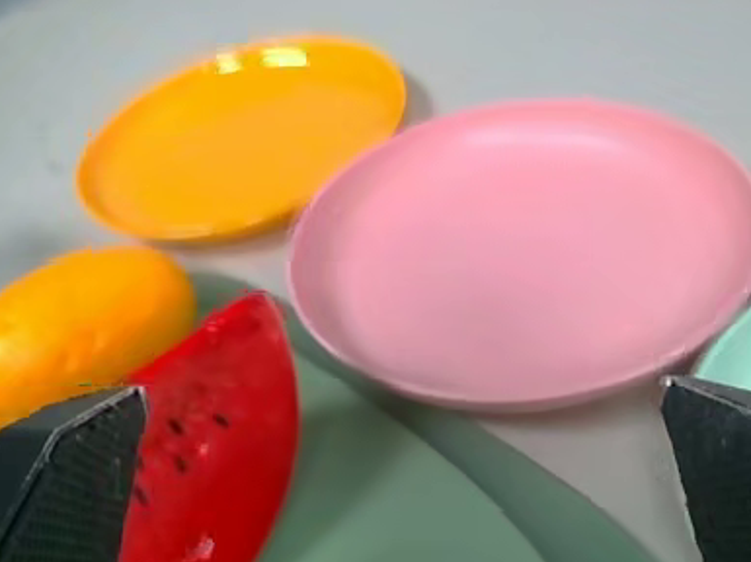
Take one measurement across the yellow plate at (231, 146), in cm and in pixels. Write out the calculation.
Physical size ≈ 18.9 cm
Opposite edges: (96, 214), (395, 65)
Apparent size = √((395 - 96)² + (214 - 65)²) = 334 px
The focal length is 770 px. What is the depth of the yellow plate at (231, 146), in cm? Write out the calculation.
Depth = focal length · physical size / apparent size = 770 · 18.9 / 334 = 43.6 cm
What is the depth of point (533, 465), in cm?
25.5
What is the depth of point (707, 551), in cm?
8.9
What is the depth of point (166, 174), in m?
0.45
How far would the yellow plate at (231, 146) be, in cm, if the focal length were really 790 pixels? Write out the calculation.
Depth = focal length · physical size / apparent size = 790 · 18.9 / 334 = 44.7 cm
